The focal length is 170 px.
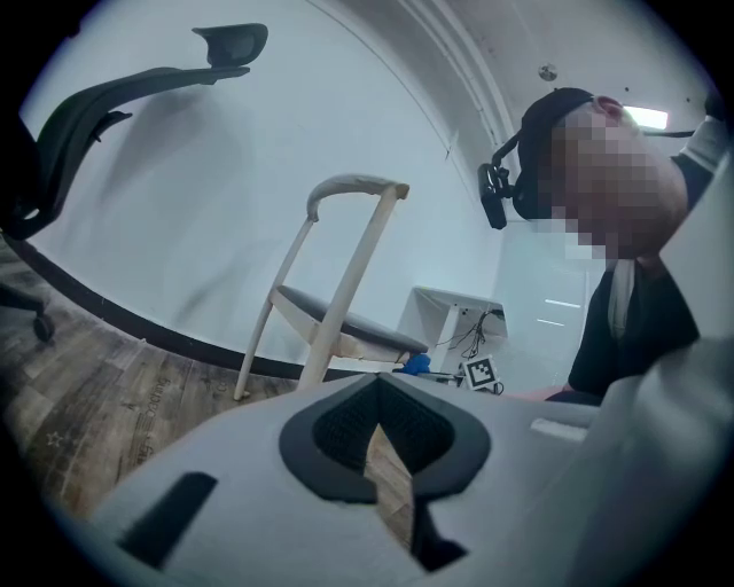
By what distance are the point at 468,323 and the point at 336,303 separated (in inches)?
50.50

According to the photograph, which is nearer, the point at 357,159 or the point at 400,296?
the point at 357,159

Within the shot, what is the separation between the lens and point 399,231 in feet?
3.578

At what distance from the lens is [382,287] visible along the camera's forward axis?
42.11 inches

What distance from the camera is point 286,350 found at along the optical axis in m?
0.738

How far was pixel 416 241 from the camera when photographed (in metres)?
1.219

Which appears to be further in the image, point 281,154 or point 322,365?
point 281,154

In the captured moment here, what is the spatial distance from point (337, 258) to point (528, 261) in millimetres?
2384

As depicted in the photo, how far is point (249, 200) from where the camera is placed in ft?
1.776

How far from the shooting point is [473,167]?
1816 millimetres

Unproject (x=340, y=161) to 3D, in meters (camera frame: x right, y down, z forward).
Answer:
(-0.158, -0.666, 0.742)

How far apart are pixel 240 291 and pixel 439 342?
1.172 meters

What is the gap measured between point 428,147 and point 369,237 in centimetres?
155.3

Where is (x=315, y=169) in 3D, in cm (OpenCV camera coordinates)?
(-25.6, -57.3, 67.9)

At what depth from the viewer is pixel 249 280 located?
23.62 inches

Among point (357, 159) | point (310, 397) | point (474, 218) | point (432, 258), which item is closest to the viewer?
point (310, 397)

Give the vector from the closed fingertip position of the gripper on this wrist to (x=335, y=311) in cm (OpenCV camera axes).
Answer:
(-6.0, -2.6, 13.6)

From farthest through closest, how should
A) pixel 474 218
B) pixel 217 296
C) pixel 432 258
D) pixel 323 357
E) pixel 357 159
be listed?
1. pixel 474 218
2. pixel 432 258
3. pixel 357 159
4. pixel 217 296
5. pixel 323 357

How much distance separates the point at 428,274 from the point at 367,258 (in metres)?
1.218

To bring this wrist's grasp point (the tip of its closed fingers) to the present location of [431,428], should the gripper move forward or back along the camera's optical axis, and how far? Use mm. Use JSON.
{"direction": "back", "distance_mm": 46}

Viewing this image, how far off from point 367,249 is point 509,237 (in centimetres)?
277.2

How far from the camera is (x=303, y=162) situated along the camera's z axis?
63.6cm

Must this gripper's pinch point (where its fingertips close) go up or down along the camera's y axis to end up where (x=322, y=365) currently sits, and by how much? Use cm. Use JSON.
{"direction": "down", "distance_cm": 5.4}

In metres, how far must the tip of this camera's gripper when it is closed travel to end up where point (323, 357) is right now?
0.155

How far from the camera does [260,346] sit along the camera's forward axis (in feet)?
2.167

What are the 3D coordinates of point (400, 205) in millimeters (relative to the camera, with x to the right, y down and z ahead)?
(195, -576, 1063)
